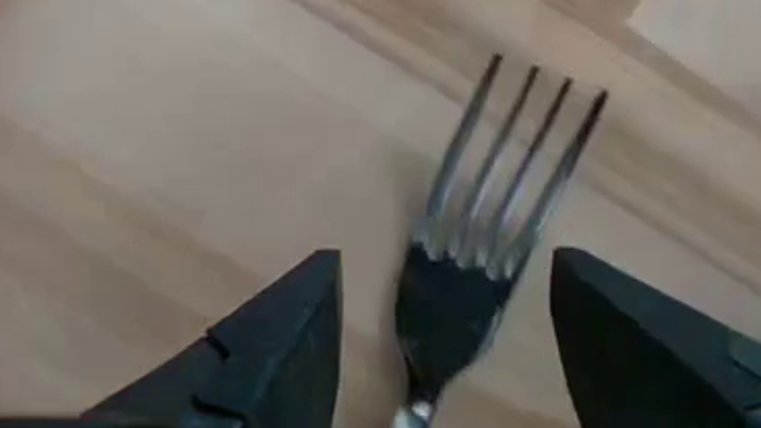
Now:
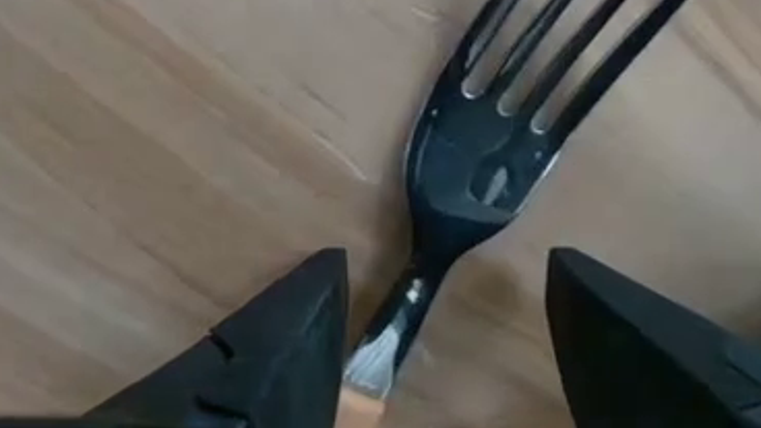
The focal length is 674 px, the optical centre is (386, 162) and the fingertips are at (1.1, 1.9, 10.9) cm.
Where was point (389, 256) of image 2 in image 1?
[392, 389]
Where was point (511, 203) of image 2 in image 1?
[482, 335]
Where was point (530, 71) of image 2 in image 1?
[476, 228]
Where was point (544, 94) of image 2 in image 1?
[491, 243]
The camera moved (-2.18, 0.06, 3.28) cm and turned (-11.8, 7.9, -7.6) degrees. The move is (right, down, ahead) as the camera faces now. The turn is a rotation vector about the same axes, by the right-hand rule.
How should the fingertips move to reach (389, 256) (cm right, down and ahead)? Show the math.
Same point in image 1: (392, 389)
Lens distortion: small
Corrected for the turn = (392, 389) rotated by (11.8, -7.9, 7.6) degrees = (280, 237)
Shift in x = 280 - 389 = -109 px
Pixels from centre = 280 - 386 = -106 px
Depth = (focal length × move right - pixels from centre × move ahead) / shift = (674 × (-2.18) - (-106) × 3.28) / (-109) = (-1469.32 - (-347.68)) / (-109) = -1121.64 / (-109) = 10.3 cm
Right of the camera = (x - centre x) × depth / focal length = (389 - 386) × 10.3 / 674 = 0.0 cm
Down from the camera = (y - centre y) × depth / focal length = (256 - 162) × 10.3 / 674 = 1.4 cm
From the fingertips = (right, down, depth) - fingertips = (0.0, 1.4, 10.3) - (1.1, 1.9, 10.9) = (-1.1, -0.5, -0.6) cm
Between the fingers? yes
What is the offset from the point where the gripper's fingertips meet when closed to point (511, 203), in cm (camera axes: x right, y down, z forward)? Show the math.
Same point in image 1: (482, 335)
Lens distortion: small
Corrected for the turn = (482, 335) rotated by (11.8, -7.9, 7.6) degrees = (373, 197)
Shift in x = 373 - 511 = -138 px
Pixels from centre = 373 - 386 = -13 px
Depth = (focal length × move right - pixels from centre × move ahead) / shift = (674 × (-2.18) - (-13) × 3.28) / (-138) = (-1469.32 - (-42.64)) / (-138) = -1426.68 / (-138) = 10.3 cm
Right of the camera = (x - centre x) × depth / focal length = (511 - 386) × 10.3 / 674 = 1.9 cm
Down from the camera = (y - centre y) × depth / focal length = (203 - 162) × 10.3 / 674 = 0.6 cm
From the fingertips = (right, down, depth) - fingertips = (1.9, 0.6, 10.3) - (1.1, 1.9, 10.9) = (0.8, -1.3, -0.6) cm
Between the fingers? maybe
